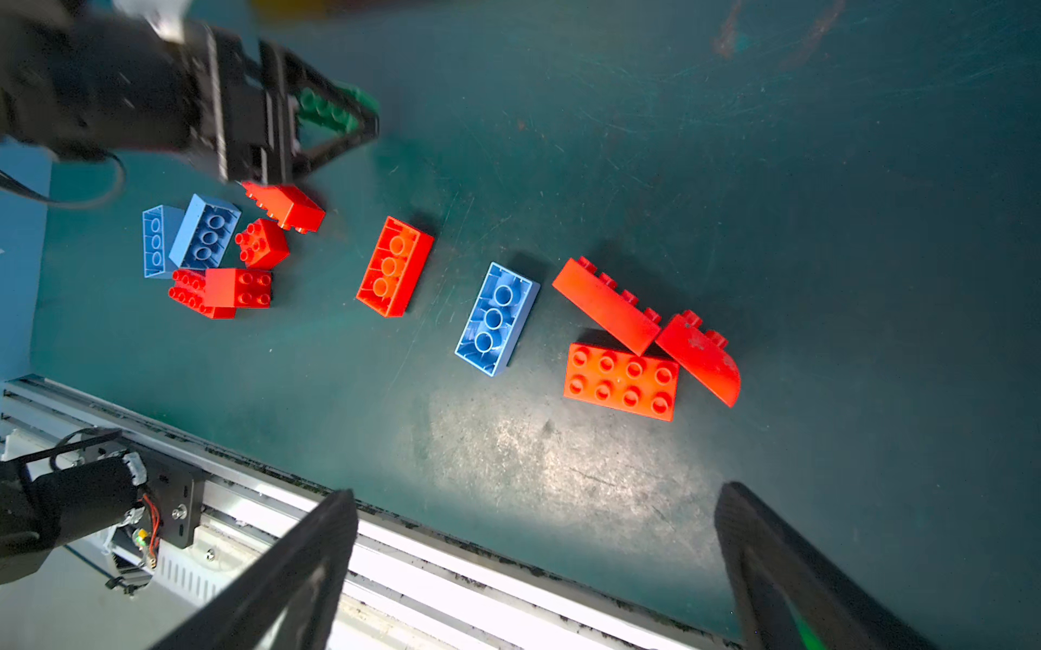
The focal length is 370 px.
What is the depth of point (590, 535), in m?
0.237
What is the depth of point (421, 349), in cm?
28.2
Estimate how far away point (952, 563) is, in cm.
18.2
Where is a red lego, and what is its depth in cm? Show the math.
Position in the image: (587, 290)
Edge pixels: (563, 268), (654, 339)
Span in pixels = √((654 − 563)² + (339 − 268)²) = 115 px
True span ≈ 6.3 cm
Distance = focal length × true span / span in pixels = 370 × 6.3 / 115 = 20.3 cm
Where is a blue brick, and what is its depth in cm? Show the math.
Position in the image: (489, 337)
Edge pixels: (476, 367), (516, 274)
Span in pixels = √((516 − 476)² + (367 − 274)²) = 101 px
True span ≈ 6.5 cm
Distance = focal length × true span / span in pixels = 370 × 6.5 / 101 = 23.8 cm
